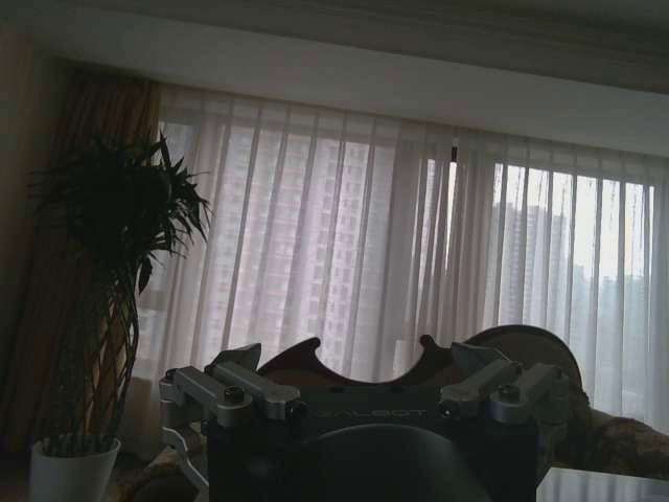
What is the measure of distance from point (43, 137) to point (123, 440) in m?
1.840

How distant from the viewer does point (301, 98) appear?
2.540 m

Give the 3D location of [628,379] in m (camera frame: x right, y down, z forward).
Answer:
(1.924, 0.815, 2.692)

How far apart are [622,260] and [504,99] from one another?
1.488 meters

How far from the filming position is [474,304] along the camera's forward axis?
2696 millimetres

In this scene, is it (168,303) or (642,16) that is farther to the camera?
(168,303)

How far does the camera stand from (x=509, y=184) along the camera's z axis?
2818mm

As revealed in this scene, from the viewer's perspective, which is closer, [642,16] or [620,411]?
[642,16]

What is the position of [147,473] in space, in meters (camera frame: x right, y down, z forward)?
(-0.474, 0.546, 1.023)

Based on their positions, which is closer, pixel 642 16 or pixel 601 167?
pixel 642 16

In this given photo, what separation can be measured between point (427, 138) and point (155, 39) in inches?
67.68

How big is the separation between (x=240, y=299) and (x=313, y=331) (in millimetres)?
491

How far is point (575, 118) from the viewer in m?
2.311

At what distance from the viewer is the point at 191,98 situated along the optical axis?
268.8 cm

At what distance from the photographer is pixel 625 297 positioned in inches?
108.76

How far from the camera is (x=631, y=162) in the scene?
9.486ft

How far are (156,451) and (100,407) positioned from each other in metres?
0.413

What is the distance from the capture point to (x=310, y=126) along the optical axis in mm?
2738

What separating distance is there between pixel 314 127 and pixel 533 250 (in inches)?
66.61

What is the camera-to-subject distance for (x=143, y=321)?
254.9 centimetres

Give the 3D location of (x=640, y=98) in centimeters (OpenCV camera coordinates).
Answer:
(148.2, -76.6, 199.8)
